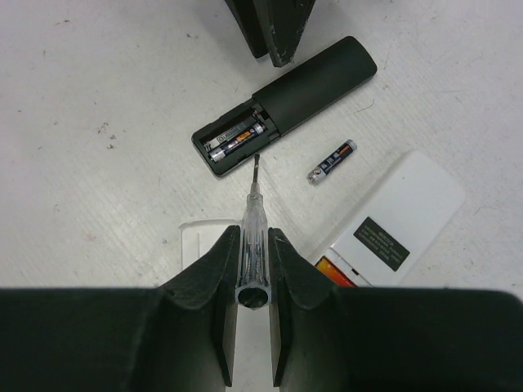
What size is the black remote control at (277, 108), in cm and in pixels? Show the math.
True span: about 15.0 cm
Edges: (202, 158), (366, 50)
Span in pixels = sqrt((366 - 202)^2 + (158 - 50)^2) = 196 px
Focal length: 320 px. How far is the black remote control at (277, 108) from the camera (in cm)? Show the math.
Distance = focal length * true span / span in pixels = 320 * 15.0 / 196 = 24.5 cm
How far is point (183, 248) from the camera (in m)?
0.22
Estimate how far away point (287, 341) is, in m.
0.06
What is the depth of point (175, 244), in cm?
22.5
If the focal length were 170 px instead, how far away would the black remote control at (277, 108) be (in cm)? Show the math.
Distance = focal length * true span / span in pixels = 170 * 15.0 / 196 = 13.0 cm
